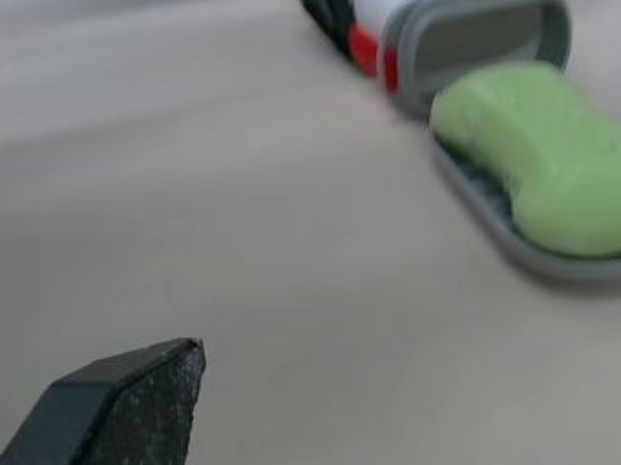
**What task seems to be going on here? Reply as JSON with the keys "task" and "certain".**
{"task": "handling a soap bar and its dish, perhaps closing the dish with a cover", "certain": false}

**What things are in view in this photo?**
A green bar of soap in a grey dish, a grey hollow piece next to red, white and black parts, and a dark gripper finger, all over a pale surface.

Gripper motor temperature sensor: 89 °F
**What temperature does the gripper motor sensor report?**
89 °F

**The spot at <126, 387> and the grey tray @ <495, 228>: distance? Tell me briefly.**
About 14.7 cm, straight-line.

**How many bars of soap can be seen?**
One bar

**The spot at <90, 464> — depth? Tell me briefly.**
6.6 cm.

**distance from camera to the grey tray @ <495, 228>? Tell me briefly.**
Looks like 20.4 cm.

